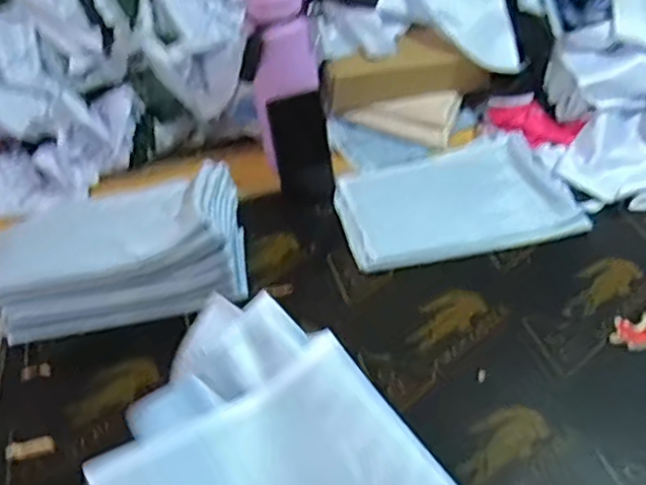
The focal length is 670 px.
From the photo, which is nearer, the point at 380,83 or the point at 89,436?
the point at 89,436

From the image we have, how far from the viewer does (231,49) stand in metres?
1.007

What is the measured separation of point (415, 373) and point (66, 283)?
41.0 centimetres

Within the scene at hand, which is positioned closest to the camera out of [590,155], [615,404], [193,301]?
[615,404]

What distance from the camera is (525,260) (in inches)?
33.65

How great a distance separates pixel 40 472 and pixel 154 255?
0.853ft

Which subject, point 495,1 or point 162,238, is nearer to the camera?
point 162,238

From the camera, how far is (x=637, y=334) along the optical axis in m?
0.766

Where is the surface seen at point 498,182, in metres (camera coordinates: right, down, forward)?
(0.248, -0.085, 0.951)

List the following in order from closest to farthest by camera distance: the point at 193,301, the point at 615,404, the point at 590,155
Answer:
the point at 615,404 < the point at 193,301 < the point at 590,155

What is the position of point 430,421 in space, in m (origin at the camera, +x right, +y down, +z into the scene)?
(0.111, 0.186, 0.691)

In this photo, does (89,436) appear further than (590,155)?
No

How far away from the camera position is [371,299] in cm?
82.1

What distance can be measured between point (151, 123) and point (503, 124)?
0.532 meters

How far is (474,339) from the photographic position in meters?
0.769

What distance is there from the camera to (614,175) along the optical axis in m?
0.935

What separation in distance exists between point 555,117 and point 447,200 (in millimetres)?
218

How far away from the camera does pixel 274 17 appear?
0.816 metres

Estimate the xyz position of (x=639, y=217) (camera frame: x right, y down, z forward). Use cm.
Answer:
(42.3, -3.3, 90.7)

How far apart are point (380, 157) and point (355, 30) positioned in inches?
7.36

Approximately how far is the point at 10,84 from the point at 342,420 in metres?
0.690

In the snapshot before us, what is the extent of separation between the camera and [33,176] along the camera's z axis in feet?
3.263

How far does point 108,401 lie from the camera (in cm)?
75.5
